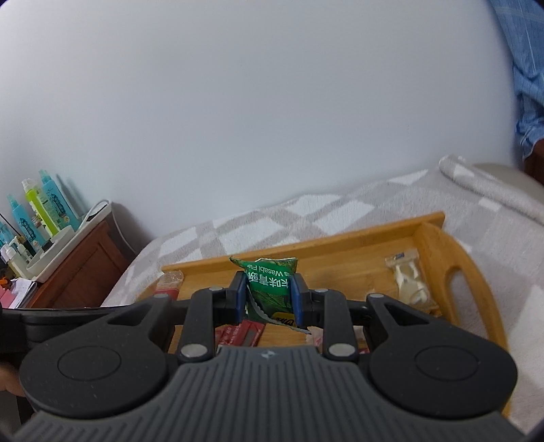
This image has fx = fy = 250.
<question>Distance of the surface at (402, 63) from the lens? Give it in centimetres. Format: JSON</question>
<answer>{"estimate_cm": 32.1}</answer>
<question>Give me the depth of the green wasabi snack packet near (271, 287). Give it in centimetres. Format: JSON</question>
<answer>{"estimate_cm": 12.2}</answer>
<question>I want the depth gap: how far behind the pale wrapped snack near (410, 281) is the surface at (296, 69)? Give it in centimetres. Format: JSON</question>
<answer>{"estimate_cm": 18.4}</answer>
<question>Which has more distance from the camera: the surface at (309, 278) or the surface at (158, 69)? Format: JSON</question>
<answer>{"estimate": "surface at (158, 69)"}</answer>
